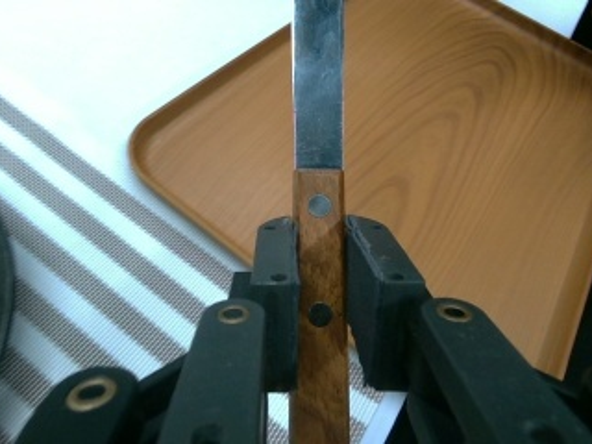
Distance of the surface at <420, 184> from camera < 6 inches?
no
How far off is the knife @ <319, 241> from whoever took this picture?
Around 3.7 inches.
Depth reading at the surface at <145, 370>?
Roughly 7.3 inches from the viewpoint.
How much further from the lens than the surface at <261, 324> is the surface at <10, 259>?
Roughly 4.3 inches farther from the camera.
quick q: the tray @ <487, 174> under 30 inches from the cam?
yes
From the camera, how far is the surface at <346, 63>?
Around 12.8 inches.
